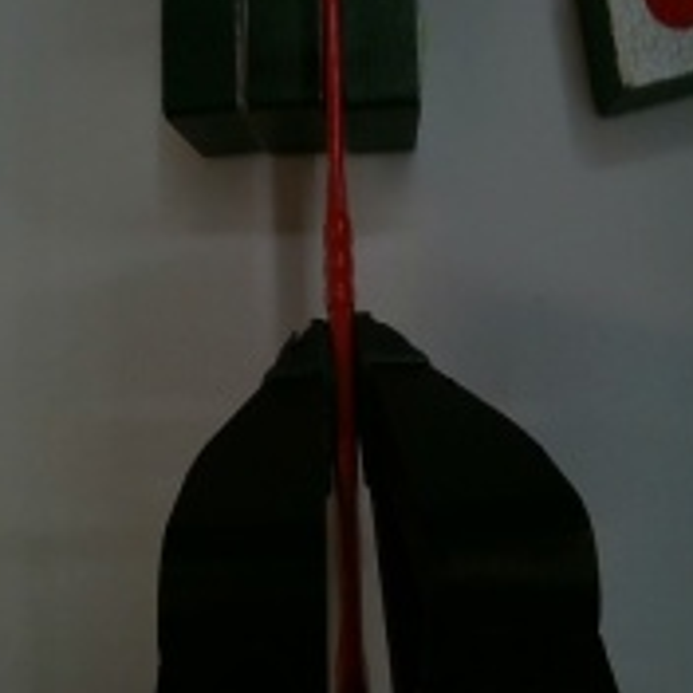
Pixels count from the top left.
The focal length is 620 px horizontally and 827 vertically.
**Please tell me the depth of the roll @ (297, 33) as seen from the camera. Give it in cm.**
14.4 centimeters

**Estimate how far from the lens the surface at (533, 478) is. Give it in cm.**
8.1 centimeters

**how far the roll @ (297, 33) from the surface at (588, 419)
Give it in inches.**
4.3 inches

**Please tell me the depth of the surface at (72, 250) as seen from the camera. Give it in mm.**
187 millimeters

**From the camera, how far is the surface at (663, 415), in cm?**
17.2 centimeters

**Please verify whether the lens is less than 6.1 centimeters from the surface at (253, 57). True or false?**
False

